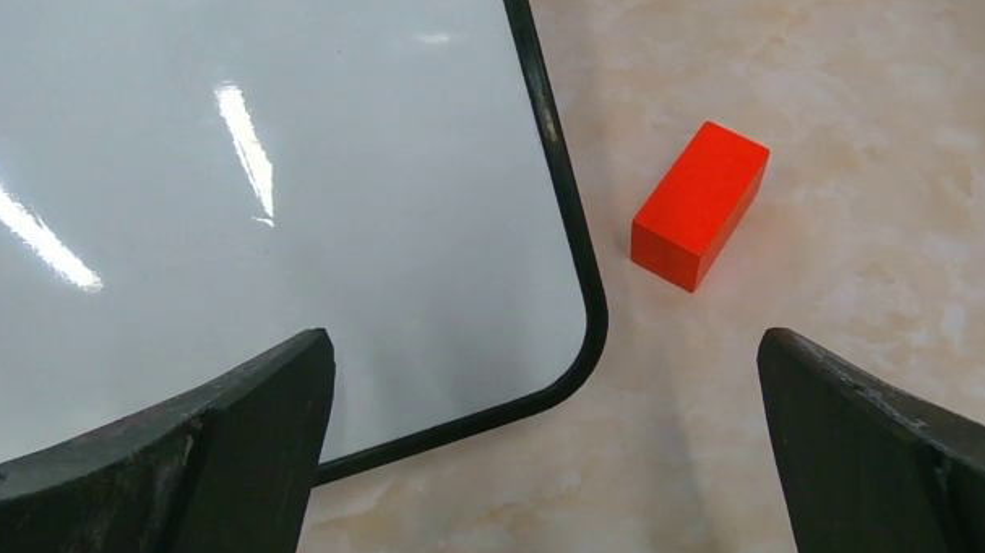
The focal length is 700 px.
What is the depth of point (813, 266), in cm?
24.0
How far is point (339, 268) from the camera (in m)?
0.171
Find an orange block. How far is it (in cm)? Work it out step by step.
Location: (700, 205)
Edge pixels: (652, 272), (741, 135)
Size in pixels = √((741 − 652)² + (272 − 135)²) = 163 px
Real size ≈ 5.6 cm
Depth = focal length × real size ÷ size in pixels = 700 × 5.6 ÷ 163 = 24.0 cm
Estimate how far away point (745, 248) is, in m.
0.244
